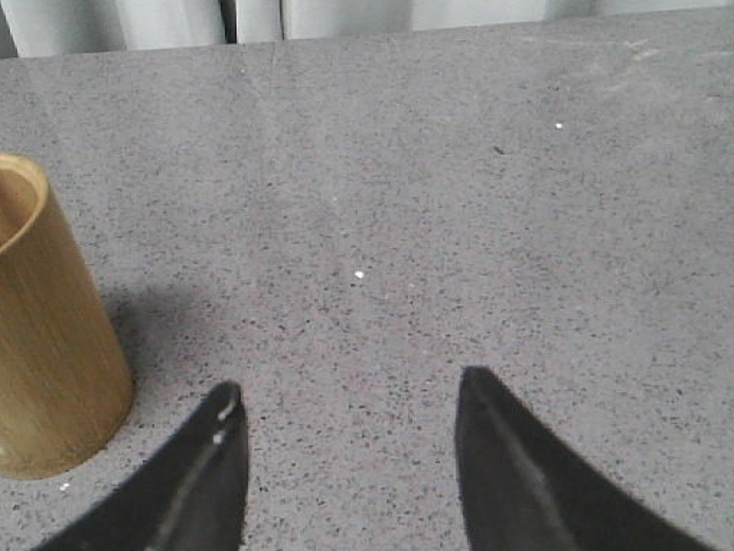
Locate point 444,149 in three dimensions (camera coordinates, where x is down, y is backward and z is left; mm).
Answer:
(-90, -501, -55)

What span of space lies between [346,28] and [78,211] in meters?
0.303

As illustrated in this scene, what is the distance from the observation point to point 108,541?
0.071 metres

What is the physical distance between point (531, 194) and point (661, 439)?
0.182m

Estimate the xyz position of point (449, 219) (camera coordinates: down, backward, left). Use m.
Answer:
(-0.035, -0.448, -0.052)

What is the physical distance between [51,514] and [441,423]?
18.0 cm

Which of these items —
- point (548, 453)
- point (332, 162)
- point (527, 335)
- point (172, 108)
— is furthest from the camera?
point (172, 108)

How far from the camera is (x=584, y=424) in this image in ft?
1.124

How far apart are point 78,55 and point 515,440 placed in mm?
633

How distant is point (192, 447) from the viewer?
9.0 centimetres

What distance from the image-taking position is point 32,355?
0.279m

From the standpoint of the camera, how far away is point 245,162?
0.500 meters

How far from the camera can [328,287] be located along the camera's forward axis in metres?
0.411

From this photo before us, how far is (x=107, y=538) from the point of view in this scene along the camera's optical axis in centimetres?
7.2

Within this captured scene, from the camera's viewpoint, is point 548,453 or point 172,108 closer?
point 548,453

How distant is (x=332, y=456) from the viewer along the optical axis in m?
0.335

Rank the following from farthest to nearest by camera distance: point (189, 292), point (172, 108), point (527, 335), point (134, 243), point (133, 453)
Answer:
point (172, 108), point (134, 243), point (189, 292), point (527, 335), point (133, 453)

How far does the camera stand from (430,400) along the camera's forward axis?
1.164 feet

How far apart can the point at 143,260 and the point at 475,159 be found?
9.11 inches

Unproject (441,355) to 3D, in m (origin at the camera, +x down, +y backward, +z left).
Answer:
(0.041, -0.374, -0.039)

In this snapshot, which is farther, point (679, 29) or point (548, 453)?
point (679, 29)

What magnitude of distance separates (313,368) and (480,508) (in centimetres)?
27.3

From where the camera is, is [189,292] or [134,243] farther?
[134,243]
